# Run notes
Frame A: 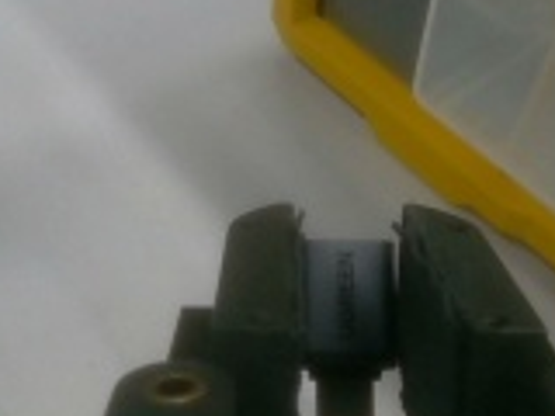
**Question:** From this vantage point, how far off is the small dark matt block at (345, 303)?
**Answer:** approx. 8.7 centimeters

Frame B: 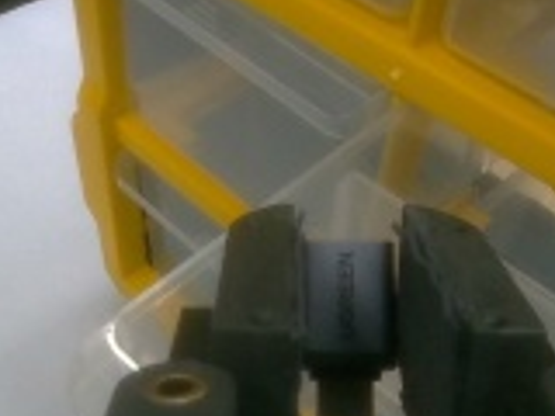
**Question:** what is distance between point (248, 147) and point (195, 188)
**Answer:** approx. 3.4 centimeters

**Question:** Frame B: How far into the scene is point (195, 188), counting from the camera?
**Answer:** approx. 27.4 centimeters

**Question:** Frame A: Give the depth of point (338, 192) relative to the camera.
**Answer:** approx. 32.3 centimeters

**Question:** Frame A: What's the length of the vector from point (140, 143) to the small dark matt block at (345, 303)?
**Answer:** approx. 25.7 centimeters

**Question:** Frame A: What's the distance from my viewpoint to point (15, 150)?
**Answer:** approx. 32.6 centimeters

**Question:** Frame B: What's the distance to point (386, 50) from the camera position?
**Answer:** approx. 17.3 centimeters

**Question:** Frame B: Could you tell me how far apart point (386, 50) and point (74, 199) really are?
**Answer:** approx. 28.5 centimeters

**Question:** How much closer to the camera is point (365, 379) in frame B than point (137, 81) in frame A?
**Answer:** 26.2 centimeters

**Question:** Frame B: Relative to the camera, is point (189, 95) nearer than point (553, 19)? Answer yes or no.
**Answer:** no

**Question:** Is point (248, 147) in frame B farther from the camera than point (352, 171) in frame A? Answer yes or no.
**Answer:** no

